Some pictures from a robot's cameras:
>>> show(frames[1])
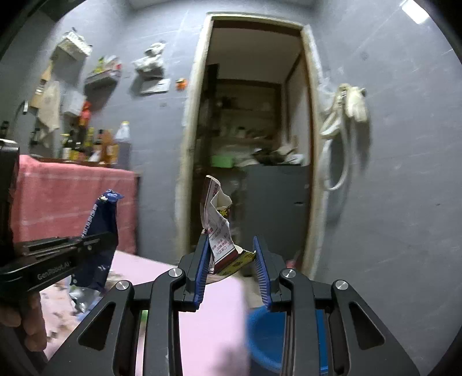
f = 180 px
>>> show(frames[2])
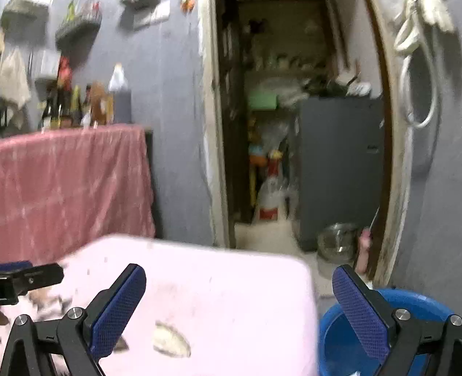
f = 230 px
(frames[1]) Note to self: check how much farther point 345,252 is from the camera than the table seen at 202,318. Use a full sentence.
Compared with the table seen at 202,318, point 345,252 is farther from the lens by 46.2 cm.
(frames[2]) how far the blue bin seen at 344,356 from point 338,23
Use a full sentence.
The Euclidean distance from the blue bin seen at 344,356 to point 338,23 measures 218.1 cm.
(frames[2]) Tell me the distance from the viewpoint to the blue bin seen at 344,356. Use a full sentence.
The camera is separated from the blue bin seen at 344,356 by 30.5 cm.
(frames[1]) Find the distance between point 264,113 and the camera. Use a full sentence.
From where the picture was taken, point 264,113 is about 202.5 cm away.
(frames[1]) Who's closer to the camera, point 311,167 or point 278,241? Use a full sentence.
Of point 311,167 and point 278,241, the lower depth value goes to point 311,167.
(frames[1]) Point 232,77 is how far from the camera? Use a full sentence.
Measured from the camera, point 232,77 is 195.8 cm away.
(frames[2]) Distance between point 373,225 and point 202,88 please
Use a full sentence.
Measured in 3D, the distance from point 373,225 to point 202,88 is 104.3 cm.
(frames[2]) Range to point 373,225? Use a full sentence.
Point 373,225 sits 100.0 cm from the camera.
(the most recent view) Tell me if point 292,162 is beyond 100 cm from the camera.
yes
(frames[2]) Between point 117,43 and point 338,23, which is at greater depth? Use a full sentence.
From the camera's viewpoint, the farther of point 117,43 and point 338,23 is point 338,23.
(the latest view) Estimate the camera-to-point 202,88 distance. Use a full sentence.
Seen from the camera, point 202,88 lies at a depth of 72.8 cm.
